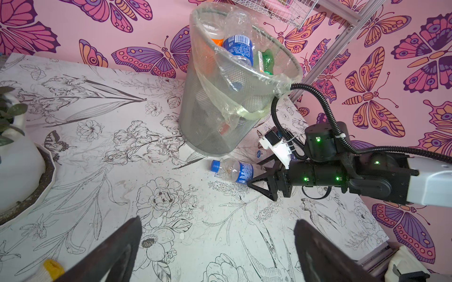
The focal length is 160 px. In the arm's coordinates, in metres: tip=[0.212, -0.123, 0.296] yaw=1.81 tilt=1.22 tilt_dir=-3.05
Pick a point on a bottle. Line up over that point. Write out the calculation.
Bottle: at (237, 171)
Going straight down, the gripper lands at: (162, 268)
Offset right in the image ≈ 0.150 m
Offset up in the image ≈ 0.197 m
Image right, in the arm's axes = (cos(yaw), sin(yaw)) = (cos(1.81), sin(1.81)) = (-0.237, 0.972)
Image up, in the arm's axes = (-sin(yaw), cos(yaw)) = (-0.972, -0.237)
Move = offset right × image right + offset up × image up = 0.150 × (-0.237, 0.972) + 0.197 × (-0.972, -0.237) = (-0.227, 0.099) m
Goal = tip + move = (0.212, -0.123) + (-0.227, 0.099) = (-0.015, -0.024) m
Length of the move = √((-0.227)² + 0.099²) = 0.248 m
Lined up already (within 0.02 m)? 0.248 ≥ 0.02, so no
